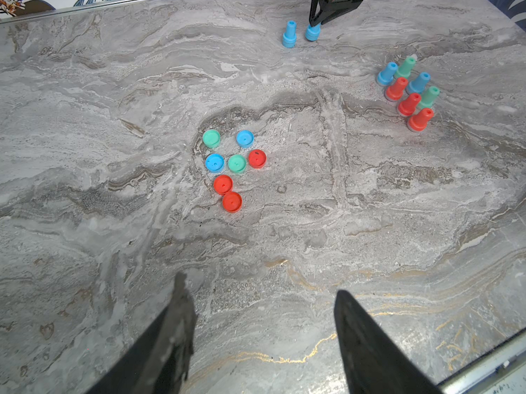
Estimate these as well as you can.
Can you tell me the distance from the gripper's fingers to the blue cap at (214, 161) in cm?
About 26.4 cm straight-line.

Relative to my gripper, is the outer red cap at (223, 183) on the left or the right?
From what I can see, left.

What forward advance puts the fingertips level with the outer red cap at (223, 183) in cm?
About 22.2 cm along the axis.

